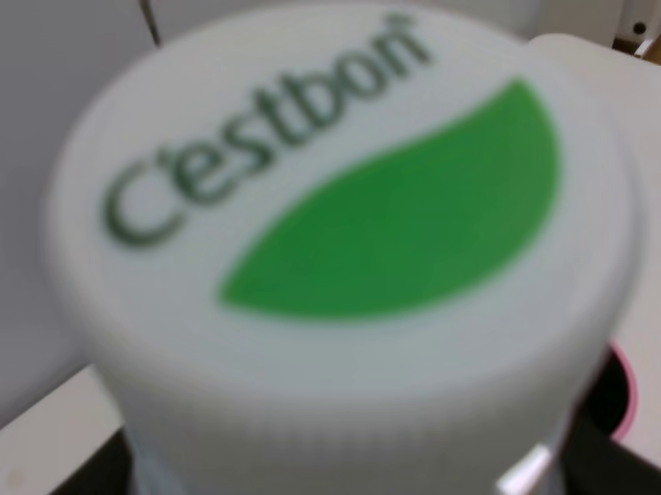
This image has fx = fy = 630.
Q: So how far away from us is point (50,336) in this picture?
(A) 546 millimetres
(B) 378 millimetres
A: B
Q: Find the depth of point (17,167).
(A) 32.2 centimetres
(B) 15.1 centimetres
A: A
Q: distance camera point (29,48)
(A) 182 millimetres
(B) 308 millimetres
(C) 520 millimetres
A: B
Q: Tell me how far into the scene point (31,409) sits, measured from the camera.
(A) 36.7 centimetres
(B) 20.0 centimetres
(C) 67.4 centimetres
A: A
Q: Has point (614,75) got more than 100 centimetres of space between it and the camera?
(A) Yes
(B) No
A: B
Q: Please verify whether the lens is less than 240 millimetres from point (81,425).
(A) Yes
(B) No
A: B
